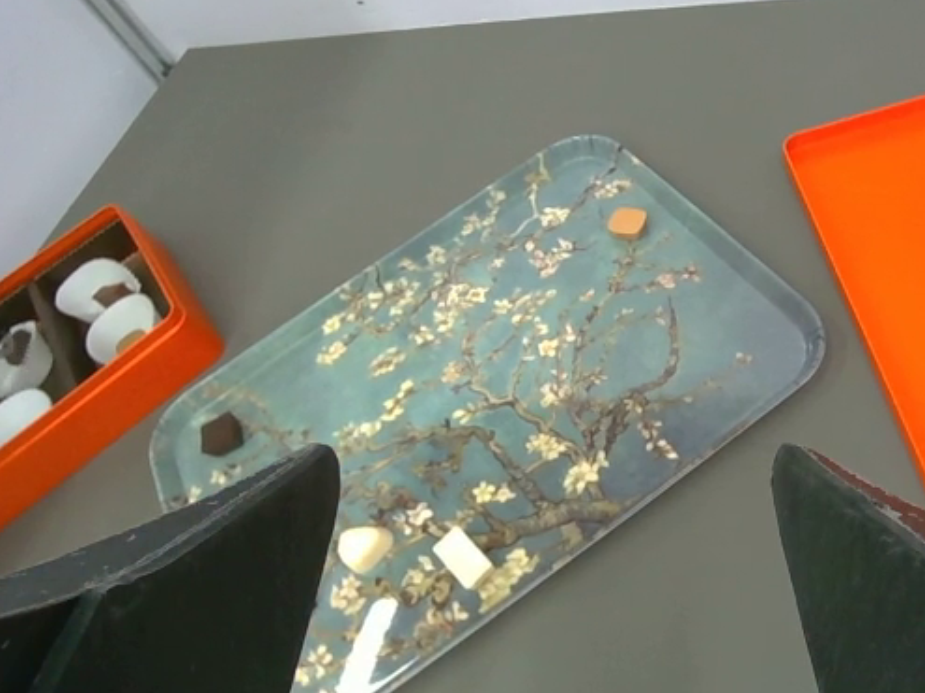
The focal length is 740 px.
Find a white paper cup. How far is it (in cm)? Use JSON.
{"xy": [99, 273], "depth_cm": 68.1}
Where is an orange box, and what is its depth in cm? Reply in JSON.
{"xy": [113, 398], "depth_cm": 58.0}
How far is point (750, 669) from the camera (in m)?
0.39
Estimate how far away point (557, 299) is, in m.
0.55
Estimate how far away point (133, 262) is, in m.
0.69
